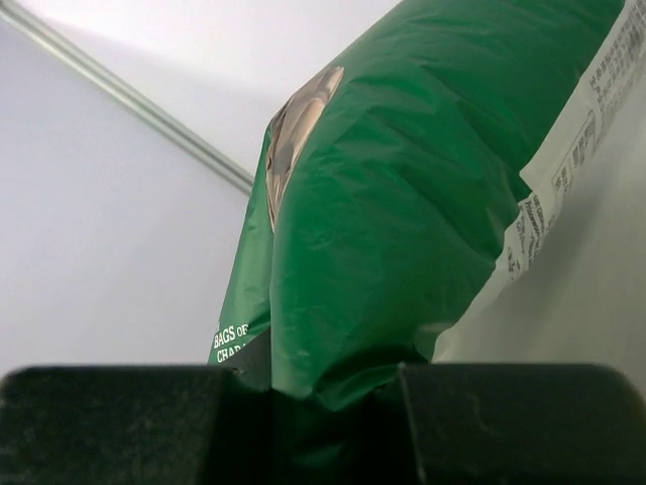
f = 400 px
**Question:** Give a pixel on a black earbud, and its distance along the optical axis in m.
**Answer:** no black earbud in view

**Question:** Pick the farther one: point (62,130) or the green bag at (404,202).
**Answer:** point (62,130)

